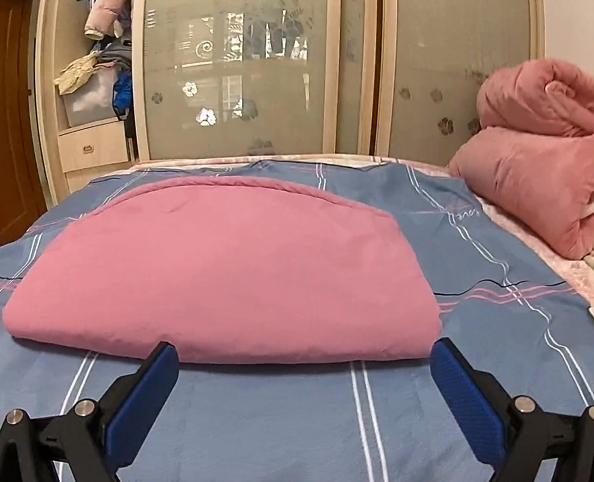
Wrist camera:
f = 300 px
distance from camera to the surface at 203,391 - 0.27m
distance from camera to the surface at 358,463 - 0.20m
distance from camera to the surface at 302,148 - 1.18m
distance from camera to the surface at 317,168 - 0.95m
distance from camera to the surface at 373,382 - 0.28m
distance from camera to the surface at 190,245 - 0.35m
